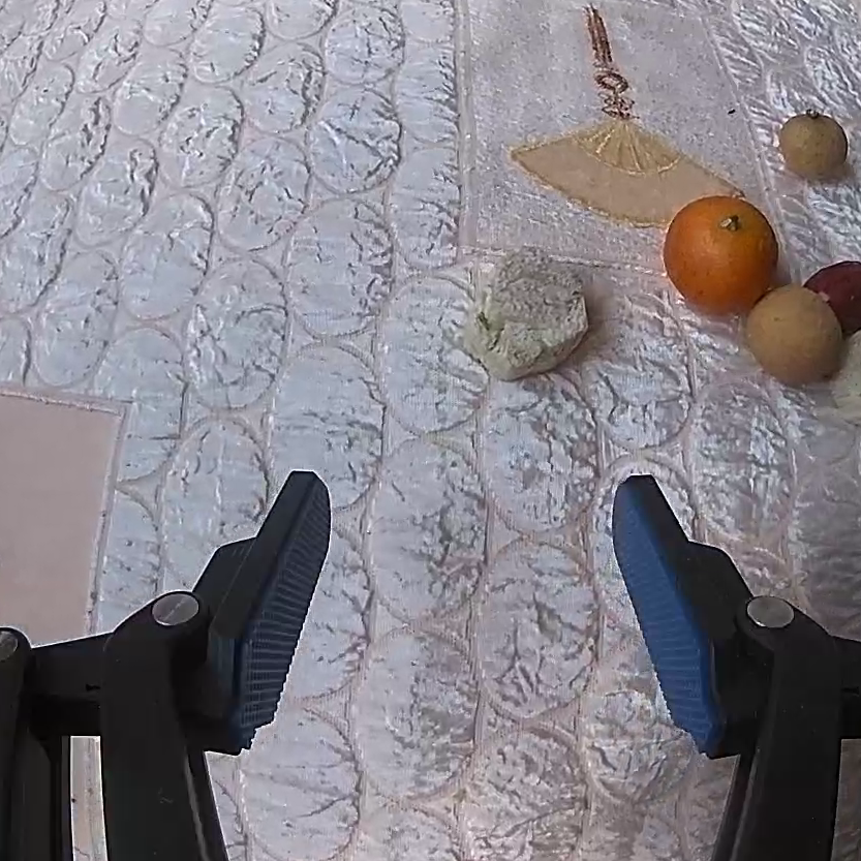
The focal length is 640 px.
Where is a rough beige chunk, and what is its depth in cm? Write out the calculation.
Position in the image: (525, 323)
Endpoints: (488, 368), (568, 265)
Span in the image = sqrt((568 - 488)**2 + (368 - 265)**2) = 130 px
Physical span ~ 3.4 cm
Depth = focal length * physical span / span in the image = 640 * 3.4 / 130 = 16.7 cm
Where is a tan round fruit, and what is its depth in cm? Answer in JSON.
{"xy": [795, 337], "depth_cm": 15.4}
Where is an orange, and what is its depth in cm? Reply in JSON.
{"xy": [720, 243], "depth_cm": 15.6}
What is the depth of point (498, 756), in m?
0.13
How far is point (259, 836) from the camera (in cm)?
11.7
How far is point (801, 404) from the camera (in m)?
0.17
